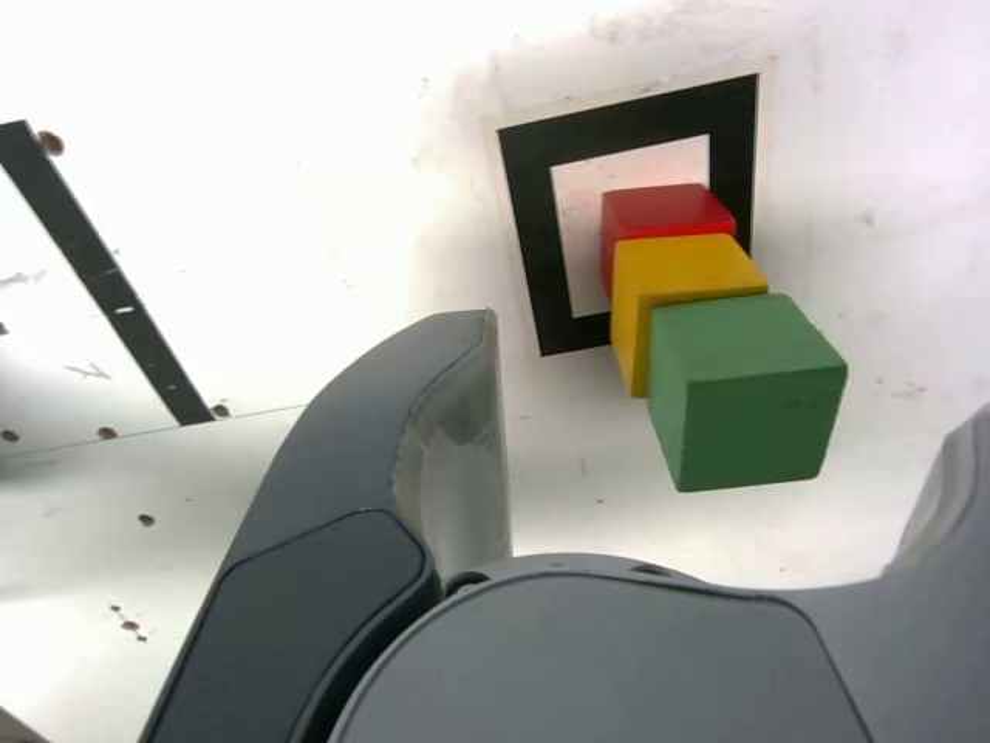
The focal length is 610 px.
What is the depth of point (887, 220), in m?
0.253
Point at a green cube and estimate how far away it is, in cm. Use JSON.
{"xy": [747, 383], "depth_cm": 15.0}
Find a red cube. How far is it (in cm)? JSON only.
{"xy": [658, 209], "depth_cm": 22.4}
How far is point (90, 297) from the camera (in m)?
0.267
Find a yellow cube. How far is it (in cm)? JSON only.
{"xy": [661, 271], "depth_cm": 19.1}
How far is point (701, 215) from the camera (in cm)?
21.6
